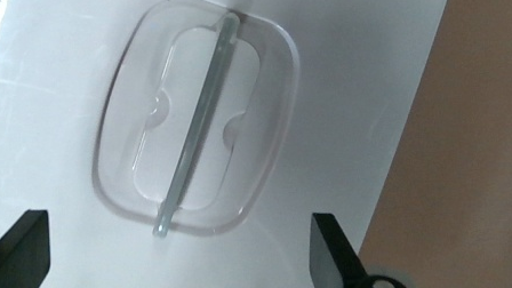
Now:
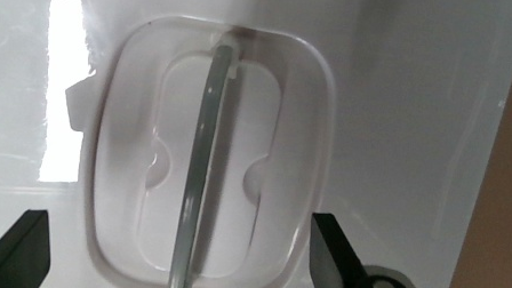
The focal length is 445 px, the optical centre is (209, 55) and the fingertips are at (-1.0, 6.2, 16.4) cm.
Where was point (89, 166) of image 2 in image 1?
[102, 108]
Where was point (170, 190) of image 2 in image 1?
[166, 133]
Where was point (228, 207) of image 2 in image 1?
[208, 151]
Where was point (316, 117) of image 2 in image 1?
[282, 87]
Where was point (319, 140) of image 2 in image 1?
[283, 105]
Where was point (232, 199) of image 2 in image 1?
[213, 145]
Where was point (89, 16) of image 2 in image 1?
out of view
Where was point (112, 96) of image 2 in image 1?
[130, 53]
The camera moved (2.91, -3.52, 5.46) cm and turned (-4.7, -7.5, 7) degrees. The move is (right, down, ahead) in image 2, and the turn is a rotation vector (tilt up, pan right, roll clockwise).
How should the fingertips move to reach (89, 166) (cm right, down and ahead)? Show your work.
Same point in image 1: (102, 108)
Lens distortion: small
Corrected for the turn = (102, 108) rotated by (4.7, 7.5, -7) degrees = (167, 79)
Shift in y = 79 − 166 = -87 px
Pixels from centre = 79 − 55 = 24 px
Depth = (focal length × move down − pixels from centre × move ahead) / shift = (445 × (-3.52) − 24 × 5.46) / (-87) = (-1566.4 − 131.04) / (-87) = -1697.44 / (-87) = 19.5 cm
Right of the camera = (x − centre x) × depth / focal length = (89 − 209) × 19.5 / 445 = -5.3 cm
Down from the camera = (y − centre y) × depth / focal length = (166 − 55) × 19.5 / 445 = 4.9 cm
From the fingertips = (right, down, depth) − fingertips = (-5.3, 4.9, 19.5) − (-1.0, 6.2, 16.4) = (-4.3, -1.3, 3.1) cm
Would closing now pinch that exact spot? no
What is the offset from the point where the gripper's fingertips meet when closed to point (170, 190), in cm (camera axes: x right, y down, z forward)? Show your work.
Same point in image 1: (166, 133)
Lens distortion: small
Corrected for the turn = (166, 133) rotated by (4.7, 7.5, -7) degrees = (232, 97)
Shift in y = 97 − 190 = -93 px
Pixels from centre = 97 − 55 = 42 px
Depth = (focal length × move down − pixels from centre × move ahead) / shift = (445 × (-3.52) − 42 × 5.46) / (-93) = (-1566.4 − 229.32) / (-93) = -1795.72 / (-93) = 19.3 cm
Right of the camera = (x − centre x) × depth / focal length = (170 − 209) × 19.3 / 445 = -1.7 cm
Down from the camera = (y − centre y) × depth / focal length = (190 − 55) × 19.3 / 445 = 5.9 cm
From the fingertips = (right, down, depth) − fingertips = (-1.7, 5.9, 19.3) − (-1.0, 6.2, 16.4) = (-0.7, -0.3, 2.9) cm
Would closing now pinch that exact spot? no
